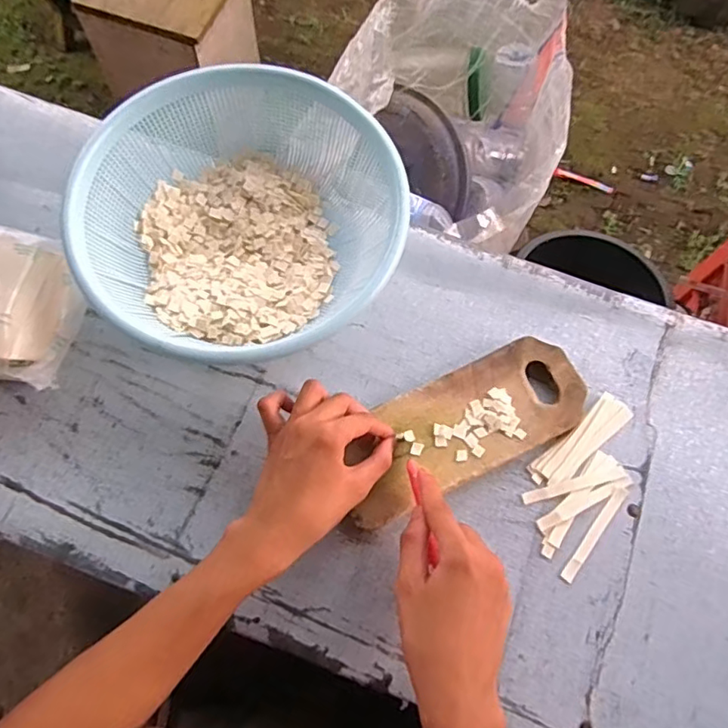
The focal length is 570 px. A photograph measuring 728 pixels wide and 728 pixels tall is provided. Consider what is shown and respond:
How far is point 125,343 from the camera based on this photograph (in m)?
0.54

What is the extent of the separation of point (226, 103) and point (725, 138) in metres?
1.79

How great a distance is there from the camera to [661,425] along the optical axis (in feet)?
1.70

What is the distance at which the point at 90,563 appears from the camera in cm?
46.6

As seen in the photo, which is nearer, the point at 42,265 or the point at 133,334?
the point at 133,334

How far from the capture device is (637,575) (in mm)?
472

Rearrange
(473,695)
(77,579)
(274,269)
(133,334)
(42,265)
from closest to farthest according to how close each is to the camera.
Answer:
(473,695) → (133,334) → (42,265) → (274,269) → (77,579)

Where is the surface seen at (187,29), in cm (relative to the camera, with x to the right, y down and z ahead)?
(-37.6, -71.3, 122.2)

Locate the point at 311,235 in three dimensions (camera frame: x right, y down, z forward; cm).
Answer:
(-5.2, -12.8, 56.8)

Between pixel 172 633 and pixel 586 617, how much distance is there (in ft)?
1.03

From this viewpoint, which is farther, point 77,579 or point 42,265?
point 77,579

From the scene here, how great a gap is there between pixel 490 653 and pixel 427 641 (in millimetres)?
43

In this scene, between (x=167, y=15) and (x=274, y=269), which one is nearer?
(x=274, y=269)

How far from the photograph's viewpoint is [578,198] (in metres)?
1.72

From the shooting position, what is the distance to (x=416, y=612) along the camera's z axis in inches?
14.99

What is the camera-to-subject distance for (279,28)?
1949 mm

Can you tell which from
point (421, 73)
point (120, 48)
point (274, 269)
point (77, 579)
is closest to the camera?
point (274, 269)

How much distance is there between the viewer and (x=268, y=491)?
426 mm

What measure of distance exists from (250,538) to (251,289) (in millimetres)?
227

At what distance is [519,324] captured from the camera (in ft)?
1.80

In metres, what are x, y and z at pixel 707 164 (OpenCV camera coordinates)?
(1.039, -0.603, 1.731)

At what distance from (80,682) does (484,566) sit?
0.27 meters

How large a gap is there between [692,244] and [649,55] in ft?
2.37
